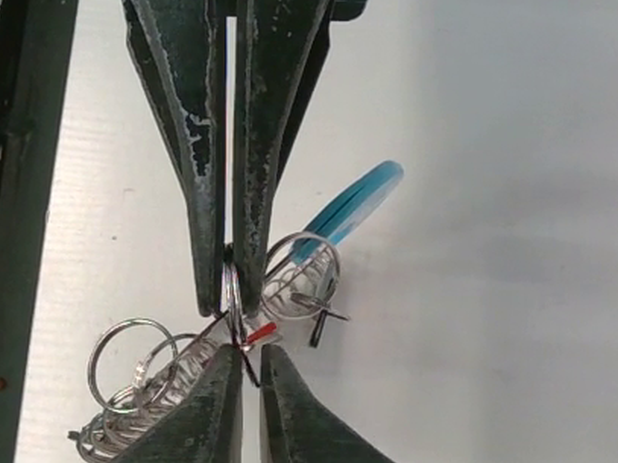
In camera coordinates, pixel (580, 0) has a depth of 14.1 inches.
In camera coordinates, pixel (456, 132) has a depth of 13.5 inches.
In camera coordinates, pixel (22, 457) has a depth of 11.8 inches.
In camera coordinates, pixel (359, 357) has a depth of 12.5 inches.
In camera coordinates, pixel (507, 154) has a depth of 13.4 inches.
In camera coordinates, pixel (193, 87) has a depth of 4.8 inches.
